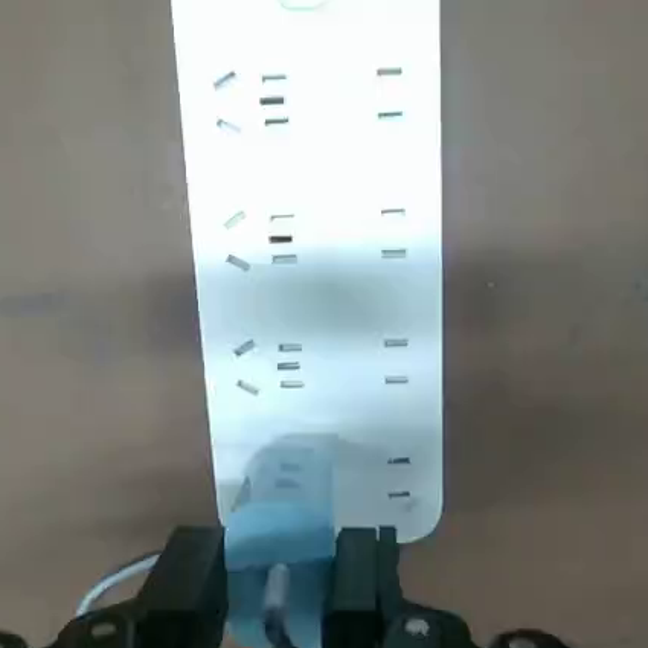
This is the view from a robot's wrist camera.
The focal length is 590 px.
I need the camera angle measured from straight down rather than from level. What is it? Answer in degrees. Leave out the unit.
9
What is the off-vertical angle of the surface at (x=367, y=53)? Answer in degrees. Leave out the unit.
88
